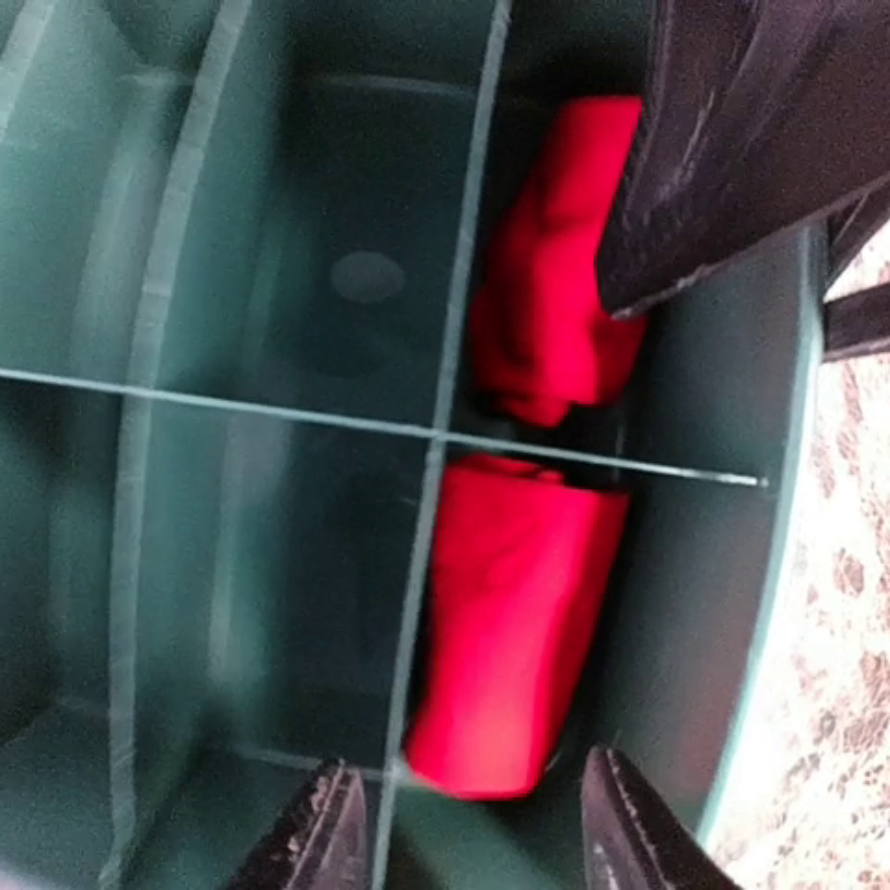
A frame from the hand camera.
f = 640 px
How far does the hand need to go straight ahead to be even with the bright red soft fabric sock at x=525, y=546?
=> Around 6.1 centimetres
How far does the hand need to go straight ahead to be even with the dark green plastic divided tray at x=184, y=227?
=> Around 6.2 centimetres
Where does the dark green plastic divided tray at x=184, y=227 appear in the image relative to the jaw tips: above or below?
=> Above
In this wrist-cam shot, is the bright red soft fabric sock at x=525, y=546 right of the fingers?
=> Yep
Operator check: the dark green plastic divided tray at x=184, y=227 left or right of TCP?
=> Left
